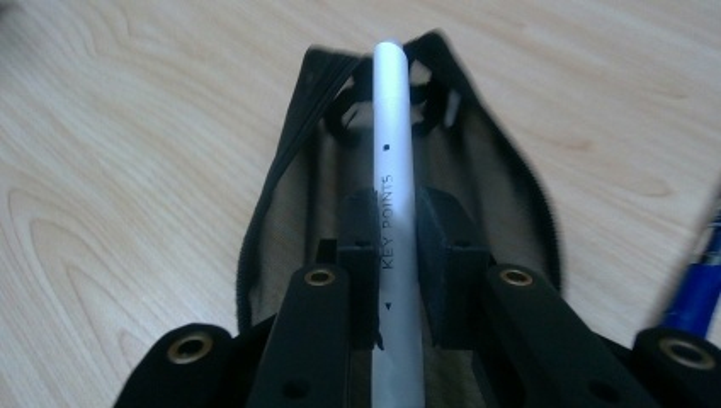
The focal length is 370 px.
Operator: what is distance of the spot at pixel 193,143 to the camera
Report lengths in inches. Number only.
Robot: 8.5
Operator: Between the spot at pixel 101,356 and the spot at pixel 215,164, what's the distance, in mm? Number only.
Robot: 107
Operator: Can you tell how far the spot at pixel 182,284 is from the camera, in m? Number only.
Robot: 0.180
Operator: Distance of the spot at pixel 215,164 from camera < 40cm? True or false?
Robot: True.
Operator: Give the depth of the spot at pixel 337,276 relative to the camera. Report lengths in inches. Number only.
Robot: 2.9
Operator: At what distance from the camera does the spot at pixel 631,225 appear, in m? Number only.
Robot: 0.177
